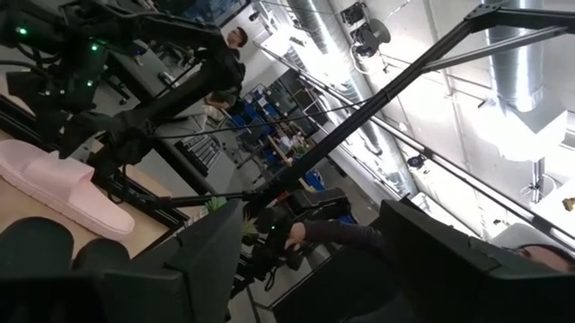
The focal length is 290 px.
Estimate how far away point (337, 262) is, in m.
2.716
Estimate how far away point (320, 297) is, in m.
2.587
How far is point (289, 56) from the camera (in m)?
4.947
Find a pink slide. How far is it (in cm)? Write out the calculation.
Position in the image: (52, 178)
Opposite edges: (53, 208), (79, 162)
Size in pixels = √((79 − 53)² + (208 − 162)²) = 53 px
Actual size ≈ 9.0 cm
Distance = focal length × actual size ÷ size in pixels = 290 × 9.0 ÷ 53 = 49.2 cm
